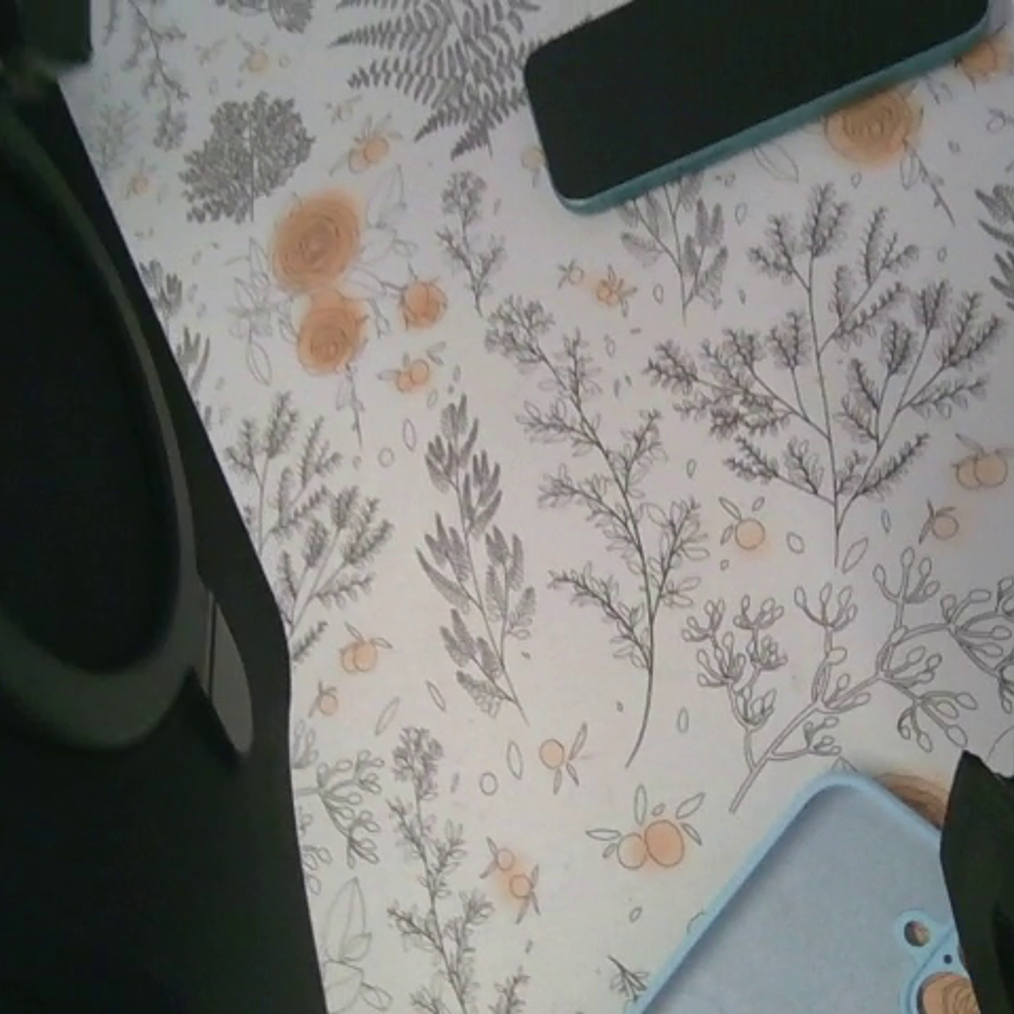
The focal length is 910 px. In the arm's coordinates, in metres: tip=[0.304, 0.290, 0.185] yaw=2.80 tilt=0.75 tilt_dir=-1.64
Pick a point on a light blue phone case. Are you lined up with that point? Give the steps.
Light blue phone case: pixel (939, 53)
Where the gripper would land if it went straight down: (765, 794)
Error right in the picture ≈ 0.068 m
Error up in the picture ≈ 0.221 m
Picture right, in the arm's axes = (cos(yaw), sin(yaw)) = (cos(2.80), sin(2.80)) = (-0.942, 0.335)
Picture up, in the arm's axes = (-sin(yaw), cos(yaw)) = (-0.335, -0.942)
Move = error right × picture right + error up × picture up = 0.068 × (-0.942, 0.335) + 0.221 × (-0.335, -0.942) = (-0.138, -0.185) m
Target = tip + move = (0.304, 0.290) + (-0.138, -0.185) = (0.166, 0.105) m
Length of the move = √((-0.138)² + (-0.185)²) = 0.231 m
Lined up (within 0.02 m)? 0.231 ≥ 0.02, so no
